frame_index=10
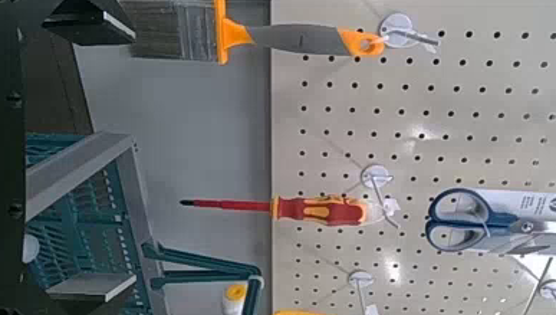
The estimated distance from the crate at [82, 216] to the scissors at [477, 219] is 40.0 centimetres.
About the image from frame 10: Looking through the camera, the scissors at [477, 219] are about 31.2 centimetres away.
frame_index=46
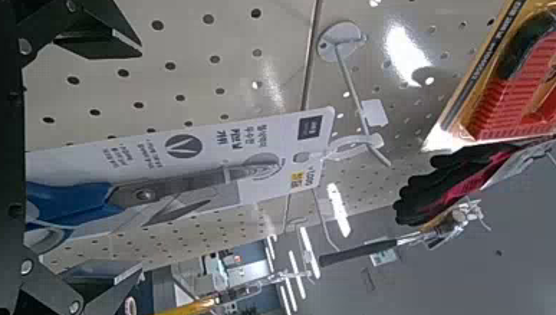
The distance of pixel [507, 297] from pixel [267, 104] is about 193.7 centimetres.
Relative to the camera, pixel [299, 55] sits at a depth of 22.7 centimetres.
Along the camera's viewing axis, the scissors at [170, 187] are 16.5 centimetres out.
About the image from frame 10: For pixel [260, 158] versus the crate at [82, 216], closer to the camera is the crate at [82, 216].
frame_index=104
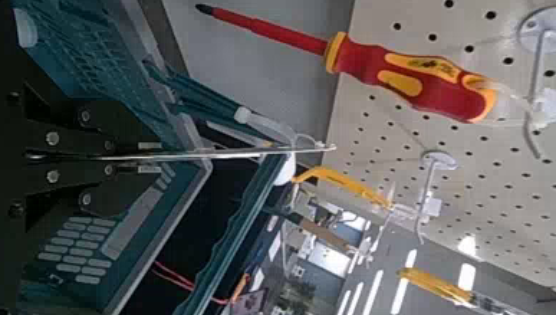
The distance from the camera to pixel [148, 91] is 27.1 centimetres.
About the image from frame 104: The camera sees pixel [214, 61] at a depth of 45.8 centimetres.
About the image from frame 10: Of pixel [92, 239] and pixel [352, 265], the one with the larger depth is pixel [352, 265].
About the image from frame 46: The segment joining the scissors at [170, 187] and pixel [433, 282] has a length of 242.2 centimetres.
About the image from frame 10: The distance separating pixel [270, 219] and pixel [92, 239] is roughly 23.5 centimetres.
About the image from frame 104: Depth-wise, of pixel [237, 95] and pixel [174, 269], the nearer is pixel [237, 95].
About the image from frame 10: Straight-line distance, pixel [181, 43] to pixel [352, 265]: 37.5 centimetres.
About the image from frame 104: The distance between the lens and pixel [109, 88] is 30.9 centimetres.
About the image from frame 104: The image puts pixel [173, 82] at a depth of 24.2 centimetres.
